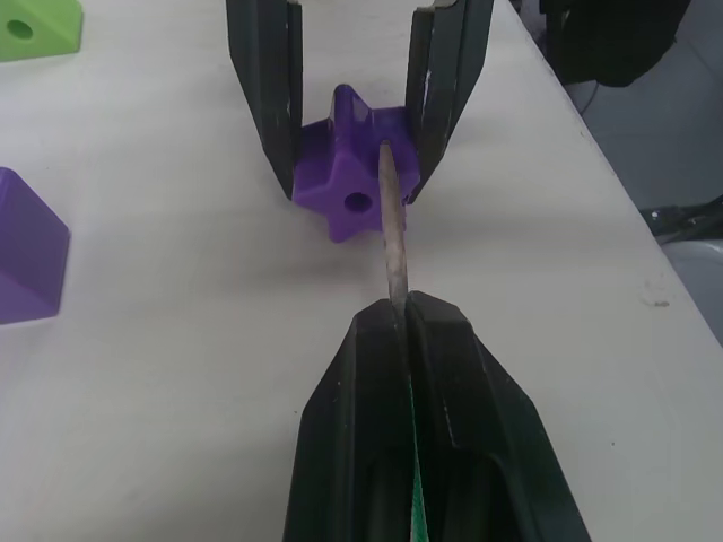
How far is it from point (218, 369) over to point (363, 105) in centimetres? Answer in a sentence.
The segment joining point (218, 369) and point (363, 105) has a length of 7.9 centimeters.
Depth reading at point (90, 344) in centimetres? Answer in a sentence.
The camera is separated from point (90, 344) by 11.8 centimeters.
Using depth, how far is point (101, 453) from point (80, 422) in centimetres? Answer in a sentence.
The actual distance between point (101, 453) and point (80, 422) is close to 1.0 centimeters.
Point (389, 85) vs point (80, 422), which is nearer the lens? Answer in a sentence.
Between point (389, 85) and point (80, 422), the one that comes first in depth is point (80, 422).
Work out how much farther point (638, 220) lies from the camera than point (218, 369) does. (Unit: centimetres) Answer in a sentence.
The difference in camera distance, point (638, 220) minus point (218, 369), is 2.6 centimeters.
